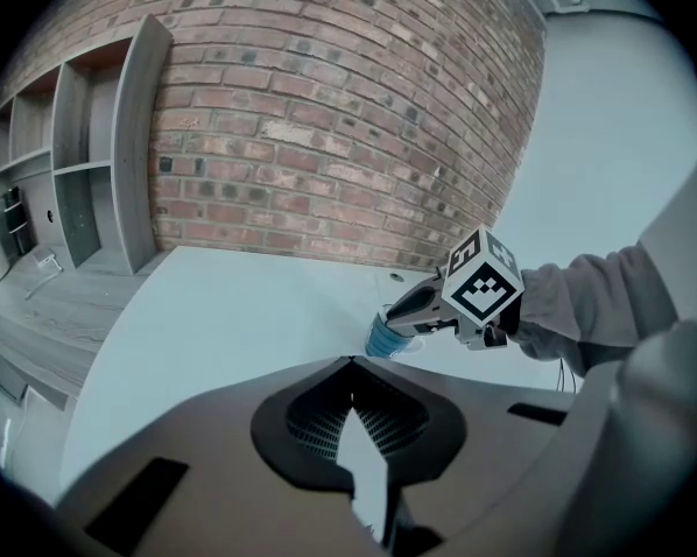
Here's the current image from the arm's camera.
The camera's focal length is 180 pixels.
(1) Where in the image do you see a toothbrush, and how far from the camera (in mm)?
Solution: not visible
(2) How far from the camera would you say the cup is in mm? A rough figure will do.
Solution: 278
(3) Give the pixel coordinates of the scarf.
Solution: no scarf in this image
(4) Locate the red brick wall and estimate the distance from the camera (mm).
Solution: x=329, y=118, 340 millimetres
